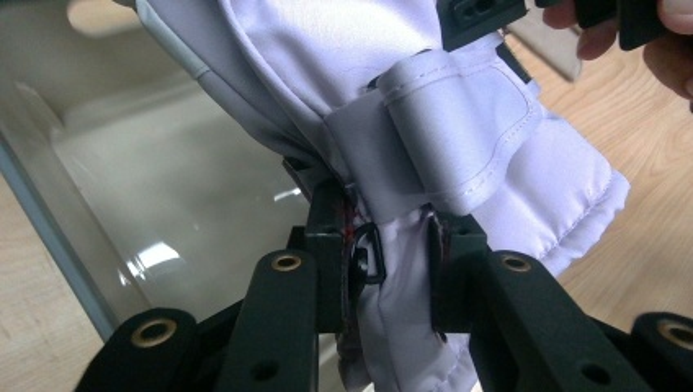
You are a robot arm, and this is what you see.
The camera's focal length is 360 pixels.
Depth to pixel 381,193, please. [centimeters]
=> 8.9
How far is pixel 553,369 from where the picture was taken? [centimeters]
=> 4.7
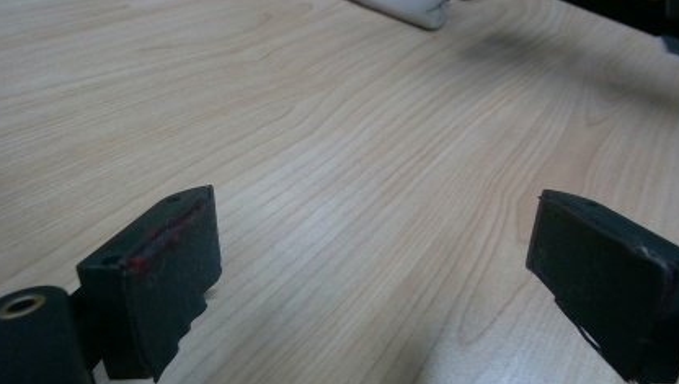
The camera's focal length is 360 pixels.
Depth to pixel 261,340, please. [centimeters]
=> 11.0
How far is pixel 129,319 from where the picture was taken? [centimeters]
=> 6.1
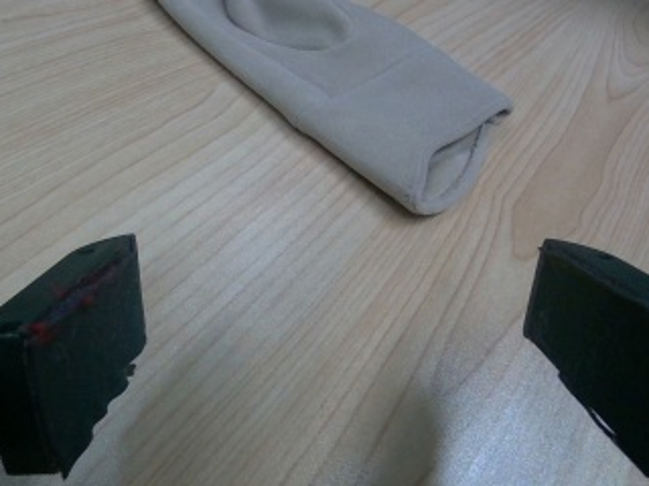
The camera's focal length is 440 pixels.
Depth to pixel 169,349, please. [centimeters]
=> 11.0
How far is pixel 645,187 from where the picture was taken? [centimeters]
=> 18.4
